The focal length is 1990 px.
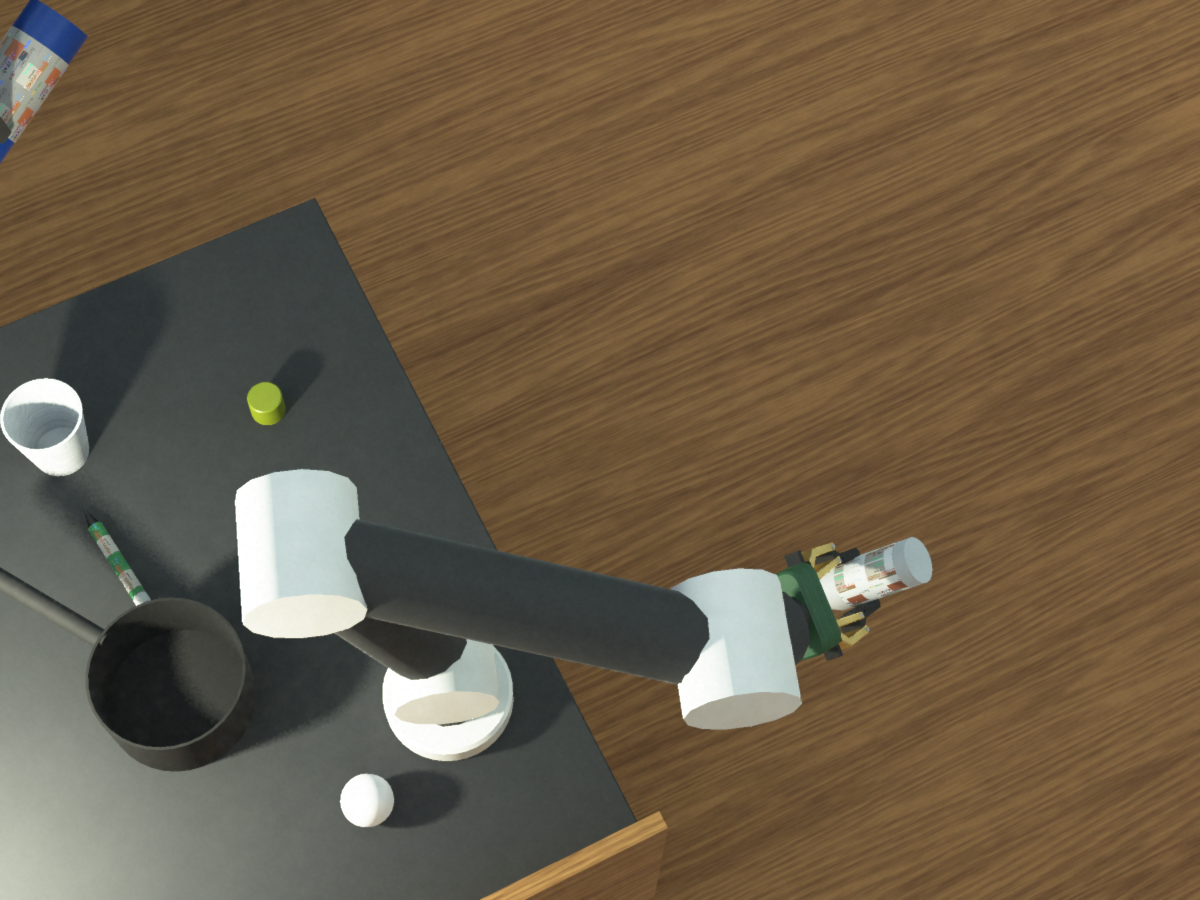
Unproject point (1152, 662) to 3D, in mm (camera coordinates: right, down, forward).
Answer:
(830, 319, 2985)

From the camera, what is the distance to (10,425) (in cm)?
225.3

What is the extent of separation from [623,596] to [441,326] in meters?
1.481

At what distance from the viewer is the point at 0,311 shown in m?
3.198

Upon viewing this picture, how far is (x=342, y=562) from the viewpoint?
5.668 feet

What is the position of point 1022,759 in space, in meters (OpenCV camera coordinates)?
(0.621, 0.455, 2.920)

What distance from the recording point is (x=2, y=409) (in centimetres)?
223.8

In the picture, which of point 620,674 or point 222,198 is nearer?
point 620,674

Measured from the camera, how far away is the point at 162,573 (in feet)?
7.434

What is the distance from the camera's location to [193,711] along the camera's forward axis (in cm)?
219.5

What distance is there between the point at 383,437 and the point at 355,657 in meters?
0.272

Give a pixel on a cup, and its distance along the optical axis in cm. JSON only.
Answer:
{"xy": [47, 425], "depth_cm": 232.3}

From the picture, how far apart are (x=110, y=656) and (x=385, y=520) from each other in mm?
344

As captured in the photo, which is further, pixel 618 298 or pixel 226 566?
pixel 618 298

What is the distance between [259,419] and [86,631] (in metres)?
0.340

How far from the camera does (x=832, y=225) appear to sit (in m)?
3.289

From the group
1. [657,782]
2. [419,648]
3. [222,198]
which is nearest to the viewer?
[419,648]

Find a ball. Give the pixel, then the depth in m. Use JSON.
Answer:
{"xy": [367, 800], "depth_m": 2.105}

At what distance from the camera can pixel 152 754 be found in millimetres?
2104
